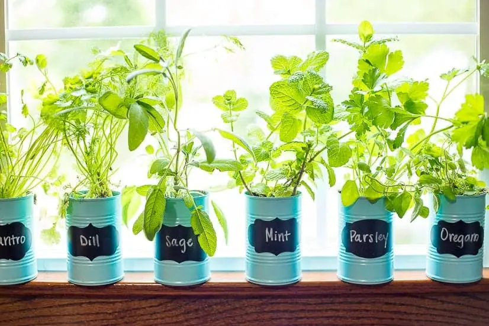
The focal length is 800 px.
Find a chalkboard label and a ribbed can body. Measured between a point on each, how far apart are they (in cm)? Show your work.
Chalkboard label: pixel (457, 238), depth ≈ 101.6 cm
Ribbed can body: pixel (273, 240), depth ≈ 101.6 cm
Difference in the image plane ≈ 23.4 cm
Depth difference = 101.6 - 101.6 = 0.0 cm
Total distance = √(difference in the image plane² + depth difference²) = √(23.4² + 0.0²) = 23.4 cm
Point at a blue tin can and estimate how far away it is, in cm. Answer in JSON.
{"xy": [95, 241], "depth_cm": 102.0}
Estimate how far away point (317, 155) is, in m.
1.027
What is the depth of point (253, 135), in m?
1.048
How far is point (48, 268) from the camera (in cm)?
113.0
